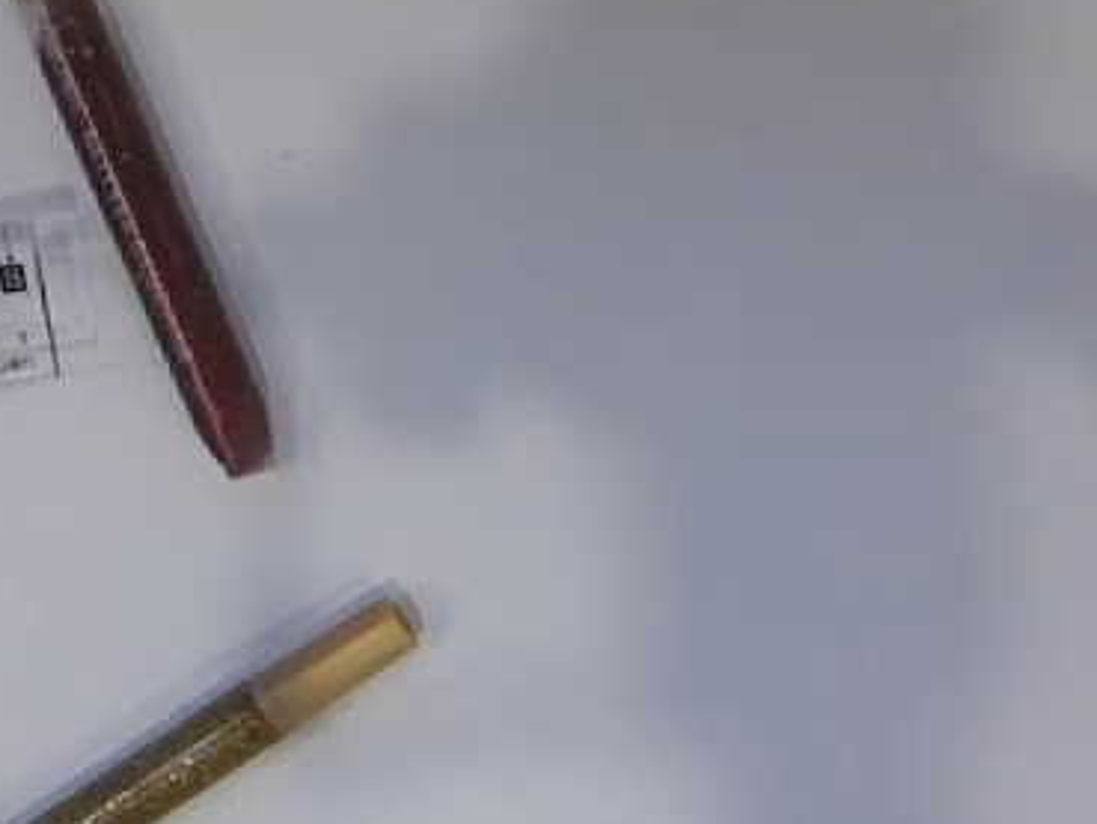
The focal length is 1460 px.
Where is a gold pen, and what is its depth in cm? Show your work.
Location: (135, 789)
Edges: (118, 756), (159, 818)
Size in pixels = √((159 − 118)² + (818 − 756)²) = 74 px
Actual size ≈ 1.5 cm
Depth = focal length × actual size / size in pixels = 1460 × 1.5 / 74 = 29.6 cm
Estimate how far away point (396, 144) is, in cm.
28.3
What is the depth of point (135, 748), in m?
0.30
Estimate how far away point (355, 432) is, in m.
0.29
